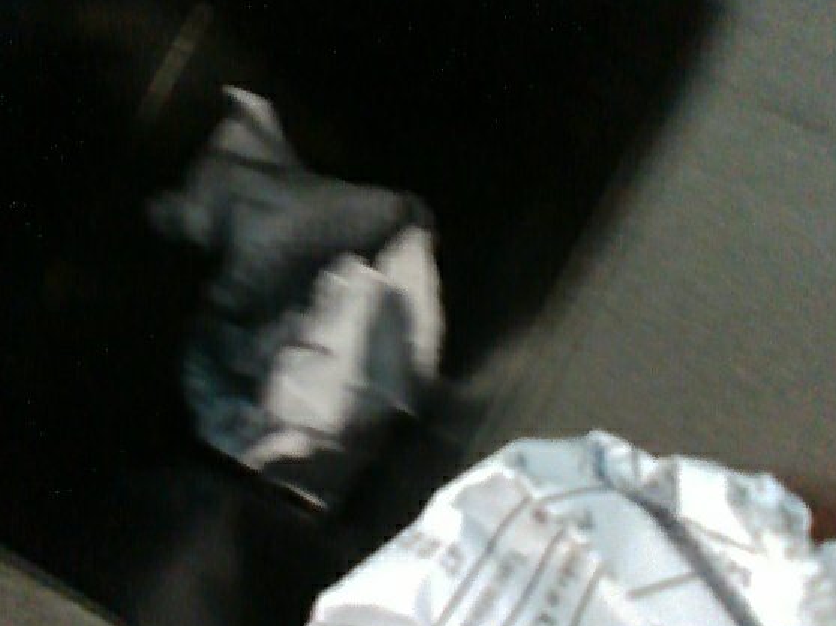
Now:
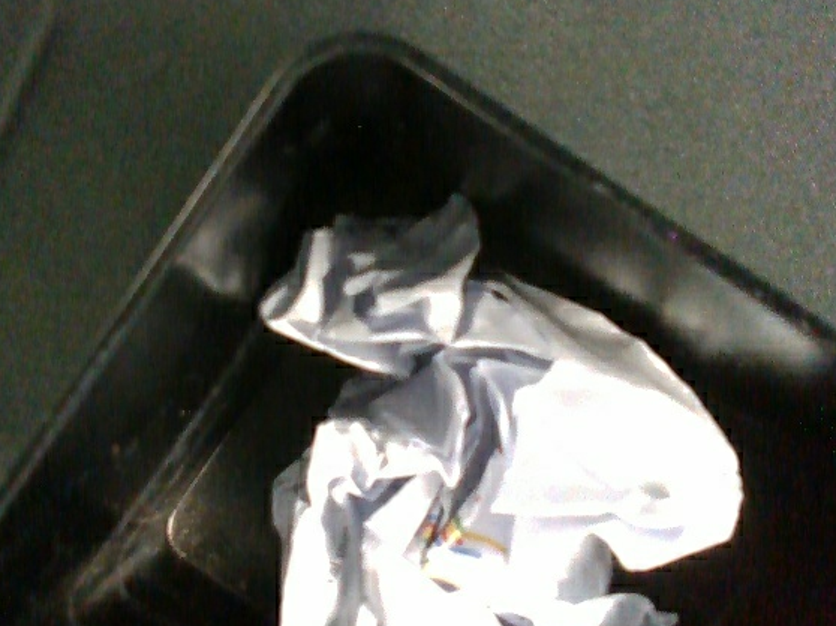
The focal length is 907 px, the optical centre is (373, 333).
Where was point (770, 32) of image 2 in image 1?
out of view
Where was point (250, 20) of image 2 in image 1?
out of view
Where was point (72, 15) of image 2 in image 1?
out of view
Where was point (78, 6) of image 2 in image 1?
out of view
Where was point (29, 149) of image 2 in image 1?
out of view
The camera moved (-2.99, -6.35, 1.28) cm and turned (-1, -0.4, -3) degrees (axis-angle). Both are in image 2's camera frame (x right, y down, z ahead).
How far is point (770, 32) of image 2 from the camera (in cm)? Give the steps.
In image 1: out of view, so can't triangulate
Depth by eye ≈ 21.3 cm
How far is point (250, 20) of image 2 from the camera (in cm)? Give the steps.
In image 1: out of view, so can't triangulate
Depth by eye ≈ 21.6 cm
